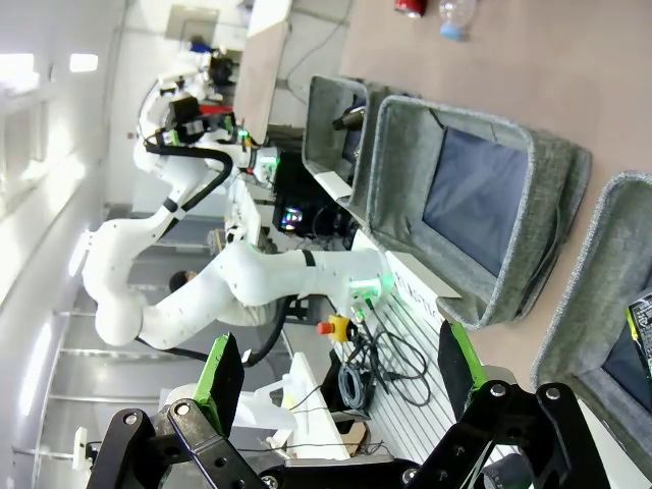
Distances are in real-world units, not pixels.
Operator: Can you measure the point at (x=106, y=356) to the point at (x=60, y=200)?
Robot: They're about 168.3 cm apart.
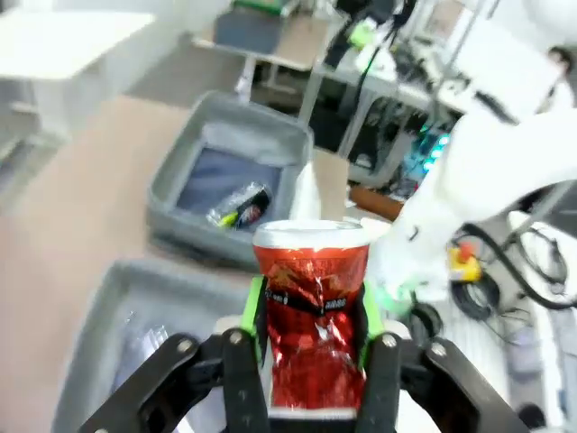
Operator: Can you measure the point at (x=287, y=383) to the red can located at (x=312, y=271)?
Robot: They're about 5.2 cm apart.
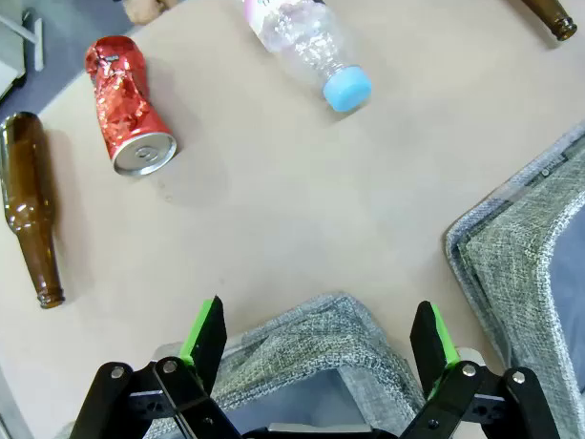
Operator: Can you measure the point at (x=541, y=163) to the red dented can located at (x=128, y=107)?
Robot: They're about 32.3 cm apart.
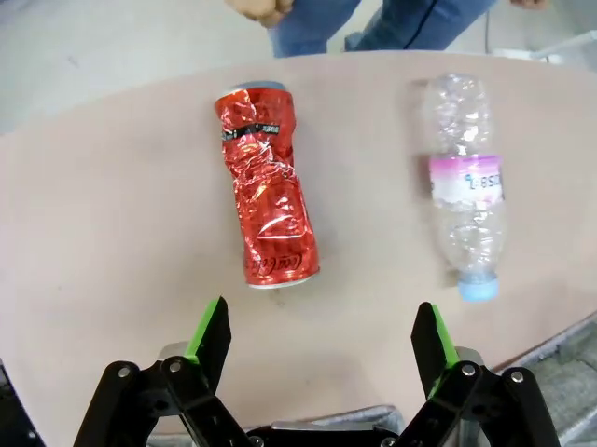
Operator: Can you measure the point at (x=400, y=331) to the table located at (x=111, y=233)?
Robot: They're about 25.1 cm apart.
